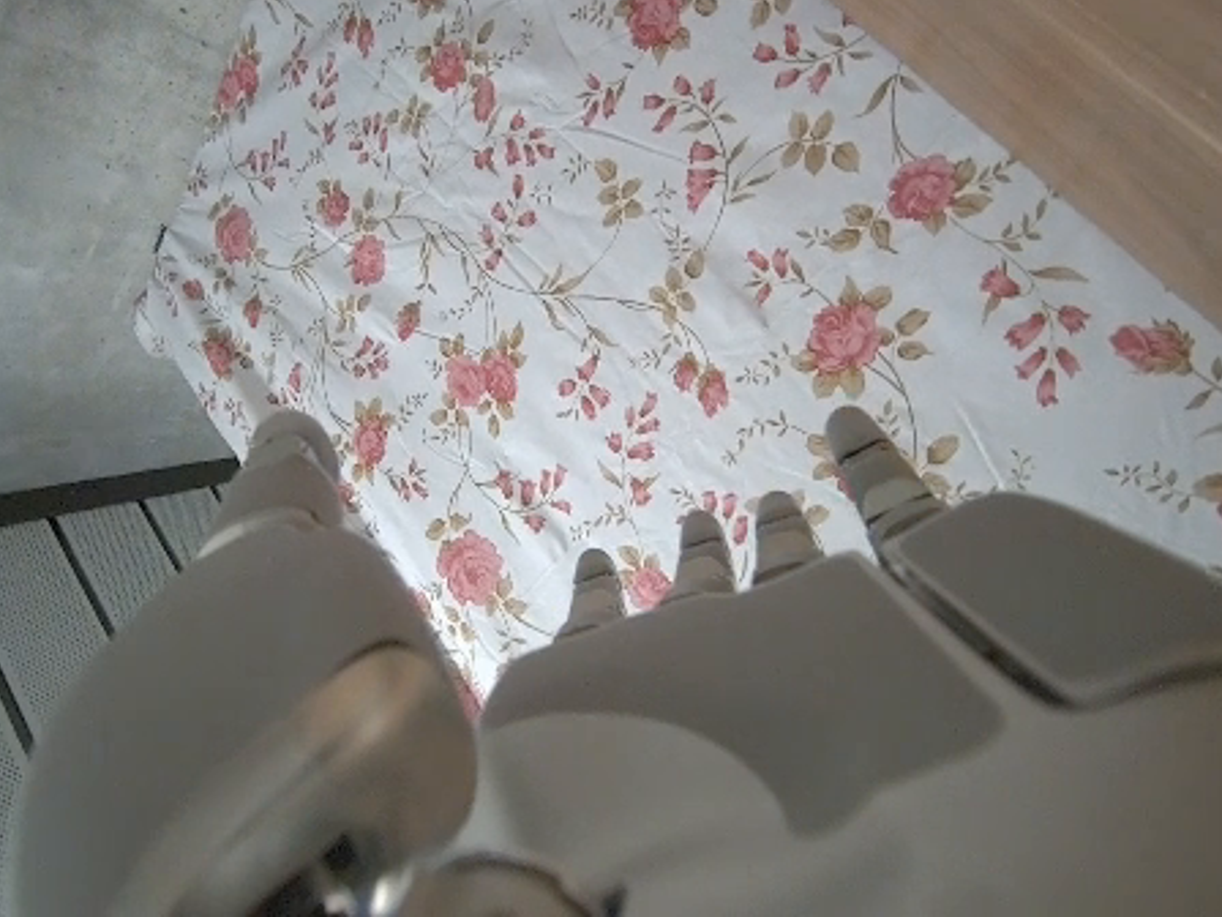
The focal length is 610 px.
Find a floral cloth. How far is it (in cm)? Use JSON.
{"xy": [595, 222], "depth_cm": 61.9}
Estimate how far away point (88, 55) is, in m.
0.868
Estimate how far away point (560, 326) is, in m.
0.645
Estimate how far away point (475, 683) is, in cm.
71.2
